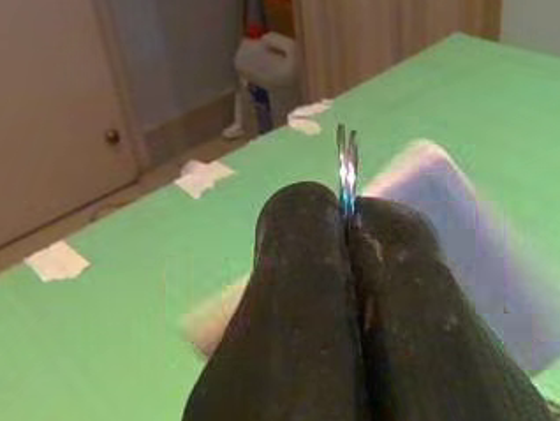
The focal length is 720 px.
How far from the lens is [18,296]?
49.9 centimetres

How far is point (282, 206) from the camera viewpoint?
0.311 feet

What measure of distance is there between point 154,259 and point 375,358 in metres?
0.456

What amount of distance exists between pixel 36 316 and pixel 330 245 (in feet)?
1.436

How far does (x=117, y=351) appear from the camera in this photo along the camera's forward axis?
44.4 centimetres

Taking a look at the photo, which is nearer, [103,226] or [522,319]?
[522,319]

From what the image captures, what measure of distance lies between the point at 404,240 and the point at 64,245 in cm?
49.0

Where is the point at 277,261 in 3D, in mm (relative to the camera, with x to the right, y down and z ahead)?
(0, 5, 77)

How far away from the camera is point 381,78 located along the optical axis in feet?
2.309

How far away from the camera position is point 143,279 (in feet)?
1.630

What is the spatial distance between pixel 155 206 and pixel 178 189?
0.090 ft

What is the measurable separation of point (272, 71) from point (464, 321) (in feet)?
4.061

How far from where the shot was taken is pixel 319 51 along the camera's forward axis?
114.7cm

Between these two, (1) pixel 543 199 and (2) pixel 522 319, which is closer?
(2) pixel 522 319

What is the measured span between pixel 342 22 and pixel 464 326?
3.451 ft

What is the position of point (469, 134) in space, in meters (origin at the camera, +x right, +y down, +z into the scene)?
(0.157, -0.063, 0.594)

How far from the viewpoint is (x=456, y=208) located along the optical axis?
125 mm

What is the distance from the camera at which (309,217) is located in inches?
3.46

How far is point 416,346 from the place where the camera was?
0.065 m

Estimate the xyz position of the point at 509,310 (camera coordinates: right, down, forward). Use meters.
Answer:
(0.038, 0.016, 0.119)
